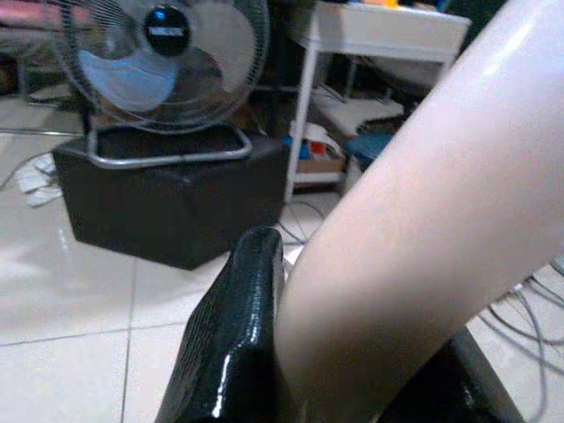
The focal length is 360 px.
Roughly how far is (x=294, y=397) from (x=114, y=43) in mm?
799

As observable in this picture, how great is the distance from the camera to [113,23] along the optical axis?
676 millimetres

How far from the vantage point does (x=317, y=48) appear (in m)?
0.963

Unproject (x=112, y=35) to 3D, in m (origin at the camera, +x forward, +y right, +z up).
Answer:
(0.686, -0.330, 0.340)

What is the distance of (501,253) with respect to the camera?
0.062 metres

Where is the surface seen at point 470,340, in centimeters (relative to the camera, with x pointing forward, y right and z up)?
(7.4, 3.9, -2.6)

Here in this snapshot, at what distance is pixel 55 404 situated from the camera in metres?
0.654

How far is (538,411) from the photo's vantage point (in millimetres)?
753

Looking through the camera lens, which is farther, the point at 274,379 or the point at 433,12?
the point at 433,12

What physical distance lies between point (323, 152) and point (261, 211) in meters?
0.367

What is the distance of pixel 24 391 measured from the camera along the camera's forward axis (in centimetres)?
66.4

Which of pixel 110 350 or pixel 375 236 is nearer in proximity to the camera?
pixel 375 236

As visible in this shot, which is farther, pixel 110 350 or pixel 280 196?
pixel 280 196

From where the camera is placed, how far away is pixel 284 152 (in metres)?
0.998

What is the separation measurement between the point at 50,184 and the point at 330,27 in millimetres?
961

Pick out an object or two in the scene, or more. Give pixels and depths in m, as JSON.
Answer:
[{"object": "fan", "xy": [162, 61], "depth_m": 0.717}]

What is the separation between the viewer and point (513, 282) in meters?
0.066

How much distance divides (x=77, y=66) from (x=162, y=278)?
50.5cm
